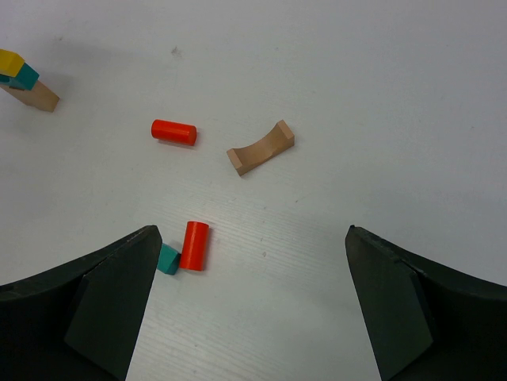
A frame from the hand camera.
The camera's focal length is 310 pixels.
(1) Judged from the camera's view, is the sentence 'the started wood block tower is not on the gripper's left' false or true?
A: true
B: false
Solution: B: false
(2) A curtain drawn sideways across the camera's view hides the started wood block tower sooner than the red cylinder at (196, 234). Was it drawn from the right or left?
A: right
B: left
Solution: B: left
